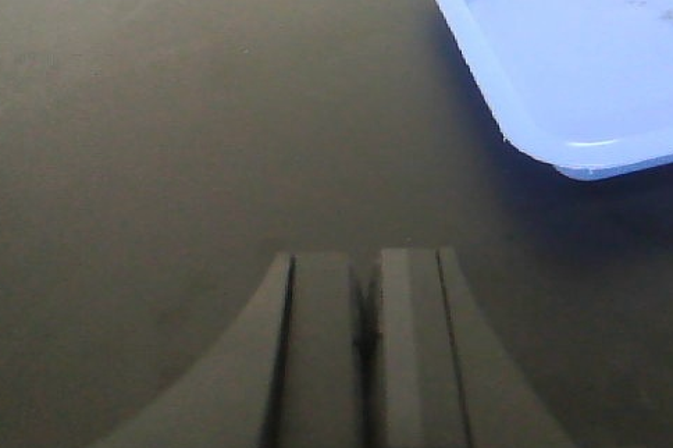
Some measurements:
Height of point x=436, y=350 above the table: 0.138 metres
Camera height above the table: 0.213 metres
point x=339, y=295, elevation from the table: 0.136 metres
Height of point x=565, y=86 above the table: 0.000 metres
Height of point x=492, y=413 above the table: 0.141 metres
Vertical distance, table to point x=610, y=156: 0.032 metres
